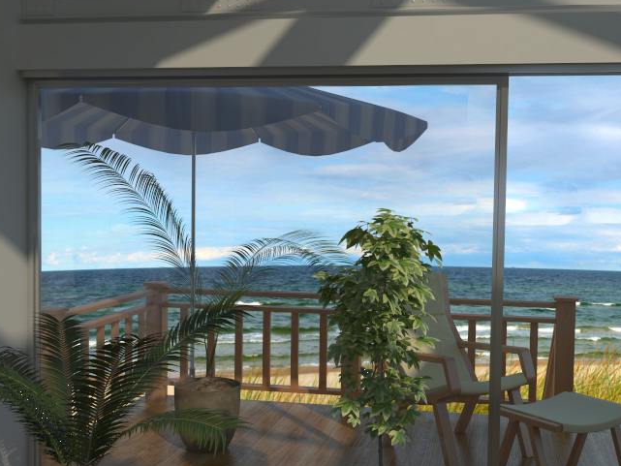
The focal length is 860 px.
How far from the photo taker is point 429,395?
3716mm

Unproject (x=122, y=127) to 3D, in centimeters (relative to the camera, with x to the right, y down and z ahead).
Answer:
(-86, -48, 398)

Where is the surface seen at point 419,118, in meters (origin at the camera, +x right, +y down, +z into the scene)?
(0.47, -0.49, 3.68)

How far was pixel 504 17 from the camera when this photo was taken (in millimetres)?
3462

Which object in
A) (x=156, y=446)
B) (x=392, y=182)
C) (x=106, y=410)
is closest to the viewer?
(x=106, y=410)

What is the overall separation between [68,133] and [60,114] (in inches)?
3.7

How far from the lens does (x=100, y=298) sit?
13.3 feet

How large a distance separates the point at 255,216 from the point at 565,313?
2520 millimetres

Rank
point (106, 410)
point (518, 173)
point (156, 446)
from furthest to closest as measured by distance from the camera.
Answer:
point (518, 173) > point (156, 446) > point (106, 410)

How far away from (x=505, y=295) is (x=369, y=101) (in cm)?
672

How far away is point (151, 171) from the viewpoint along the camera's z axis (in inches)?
156

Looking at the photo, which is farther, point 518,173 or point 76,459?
point 518,173

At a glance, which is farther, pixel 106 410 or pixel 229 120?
pixel 229 120

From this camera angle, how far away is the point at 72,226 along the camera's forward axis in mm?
4058

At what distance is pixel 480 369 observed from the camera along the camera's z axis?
3.66m

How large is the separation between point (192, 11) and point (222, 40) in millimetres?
212

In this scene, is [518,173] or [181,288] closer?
[181,288]

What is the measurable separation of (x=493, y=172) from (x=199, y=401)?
1679mm

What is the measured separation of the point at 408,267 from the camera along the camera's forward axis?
313 cm

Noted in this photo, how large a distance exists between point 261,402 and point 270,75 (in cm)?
146

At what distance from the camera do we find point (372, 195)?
12.3 ft

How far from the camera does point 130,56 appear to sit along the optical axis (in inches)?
151

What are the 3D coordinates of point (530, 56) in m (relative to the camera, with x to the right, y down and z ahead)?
(0.89, -0.71, 3.45)
